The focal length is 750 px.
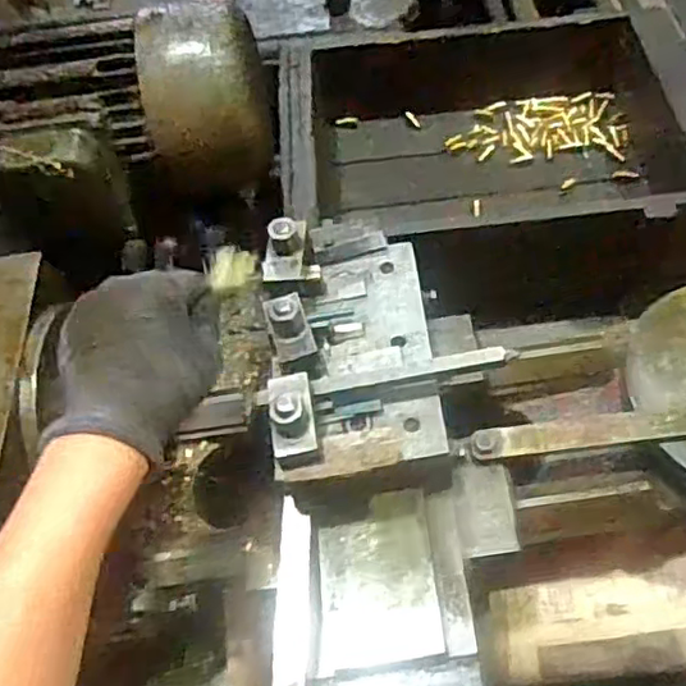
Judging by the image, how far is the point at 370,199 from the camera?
0.843 metres

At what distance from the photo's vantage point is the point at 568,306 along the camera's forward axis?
2.480 feet

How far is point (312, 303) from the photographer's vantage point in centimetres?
55.2

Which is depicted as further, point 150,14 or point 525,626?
point 150,14

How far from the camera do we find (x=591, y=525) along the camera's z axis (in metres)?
0.586

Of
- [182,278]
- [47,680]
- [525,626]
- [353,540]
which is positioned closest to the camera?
[47,680]

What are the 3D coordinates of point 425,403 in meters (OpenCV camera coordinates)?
(0.055, 0.040, 0.494)

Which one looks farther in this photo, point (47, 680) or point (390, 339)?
point (390, 339)

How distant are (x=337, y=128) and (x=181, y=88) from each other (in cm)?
27.7

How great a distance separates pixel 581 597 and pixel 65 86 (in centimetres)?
59.9

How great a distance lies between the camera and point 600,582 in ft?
1.856

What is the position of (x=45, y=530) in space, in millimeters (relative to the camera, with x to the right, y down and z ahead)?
(-128, 81, 339)

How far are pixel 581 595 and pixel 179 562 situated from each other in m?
0.299

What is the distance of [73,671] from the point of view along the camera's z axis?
1.086 feet

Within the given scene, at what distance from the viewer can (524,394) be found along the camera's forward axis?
60.0cm

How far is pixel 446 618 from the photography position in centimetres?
45.8

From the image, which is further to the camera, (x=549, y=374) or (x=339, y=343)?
(x=549, y=374)

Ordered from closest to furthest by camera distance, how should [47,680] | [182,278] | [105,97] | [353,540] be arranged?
[47,680]
[182,278]
[353,540]
[105,97]

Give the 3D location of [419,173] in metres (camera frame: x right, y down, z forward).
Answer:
(0.088, -0.194, 0.855)

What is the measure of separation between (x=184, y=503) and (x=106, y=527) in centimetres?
23.4

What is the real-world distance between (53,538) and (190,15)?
495mm

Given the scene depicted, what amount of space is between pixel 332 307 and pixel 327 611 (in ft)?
0.676

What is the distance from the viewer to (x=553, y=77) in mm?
876
